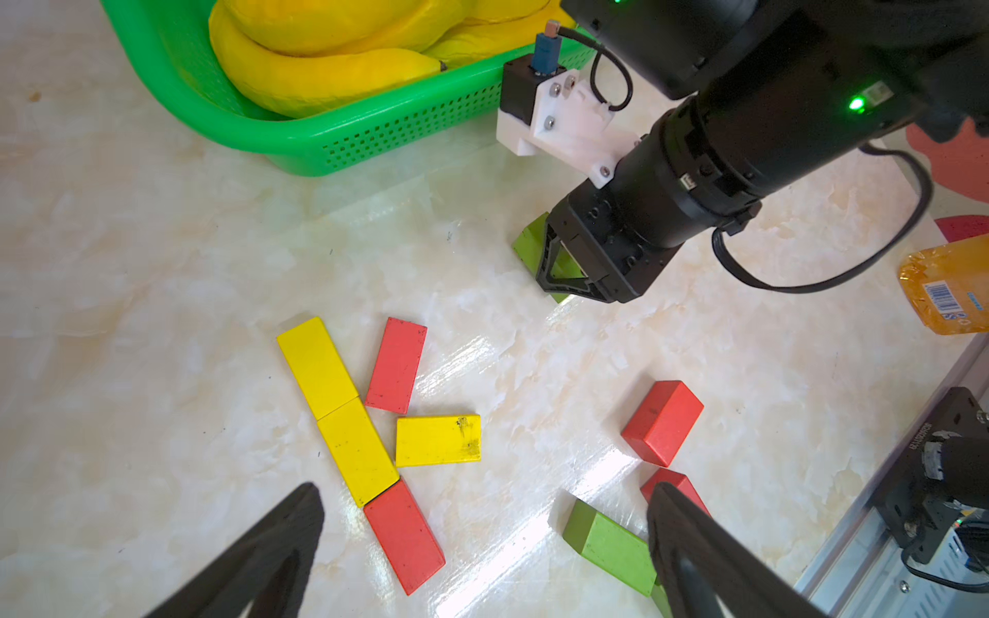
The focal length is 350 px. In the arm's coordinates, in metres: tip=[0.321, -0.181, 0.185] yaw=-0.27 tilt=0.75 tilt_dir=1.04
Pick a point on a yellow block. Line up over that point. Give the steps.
Yellow block: at (437, 440)
Going straight down, the gripper lands at: (435, 435)
Offset right in the image ≈ 0.002 m
Offset up in the image ≈ -0.003 m
Image right, in the arm's axes = (cos(yaw), sin(yaw)) = (cos(-0.27), sin(-0.27)) = (0.964, -0.267)
Image up, in the arm's axes = (-sin(yaw), cos(yaw)) = (0.267, 0.964)
Move = offset right * image right + offset up * image up = 0.002 * (0.964, -0.267) + (-0.003) * (0.267, 0.964) = (0.001, -0.003) m
Target = tip + move = (0.321, -0.181) + (0.001, -0.003) = (0.322, -0.184) m
Distance to move = sqrt(0.001^2 + (-0.003)^2) = 0.003 m
Lined up before the move (within 0.02 m)? 0.003 < 0.02, so yes
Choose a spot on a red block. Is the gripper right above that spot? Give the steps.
Red block: at (395, 365)
Going straight down, the gripper lands at: (435, 435)
Offset right in the image ≈ -0.030 m
Offset up in the image ≈ 0.045 m
Image right, in the arm's axes = (cos(yaw), sin(yaw)) = (cos(-0.27), sin(-0.27)) = (0.964, -0.267)
Image up, in the arm's axes = (-sin(yaw), cos(yaw)) = (0.267, 0.964)
Move = offset right * image right + offset up * image up = -0.030 * (0.964, -0.267) + 0.045 * (0.267, 0.964) = (-0.017, 0.051) m
Target = tip + move = (0.321, -0.181) + (-0.017, 0.051) = (0.304, -0.130) m
Distance to move = sqrt((-0.017)^2 + 0.051^2) = 0.054 m
Lined up (within 0.02 m)? 0.054 >= 0.02, so no
